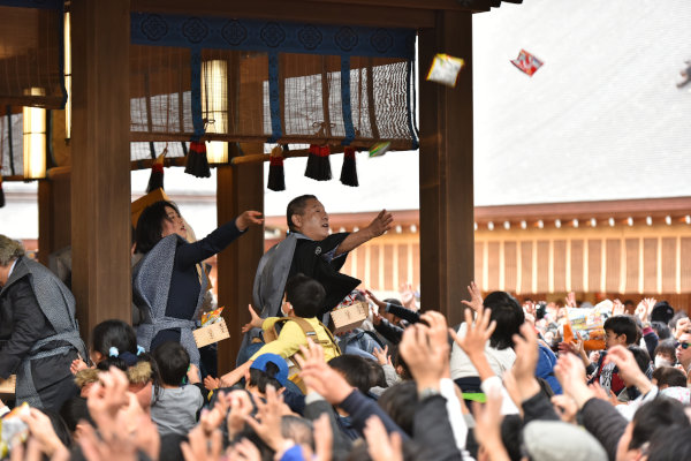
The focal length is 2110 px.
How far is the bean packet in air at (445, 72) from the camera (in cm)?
1133.6
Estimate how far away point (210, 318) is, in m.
11.92
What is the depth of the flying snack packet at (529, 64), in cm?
1211.7
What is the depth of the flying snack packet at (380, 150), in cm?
1261.7
